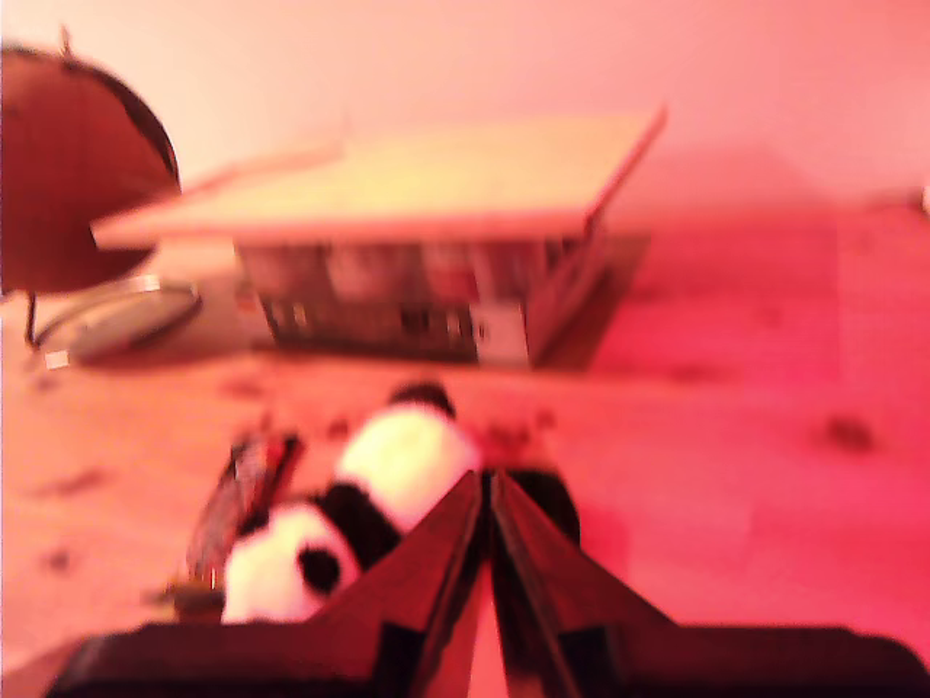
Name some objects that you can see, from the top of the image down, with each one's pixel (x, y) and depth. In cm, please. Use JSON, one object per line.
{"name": "brown globe", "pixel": [79, 147], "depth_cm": 62.2}
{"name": "cardboard box", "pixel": [480, 243], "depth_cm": 49.4}
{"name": "panda plush toy", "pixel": [289, 559], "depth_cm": 30.7}

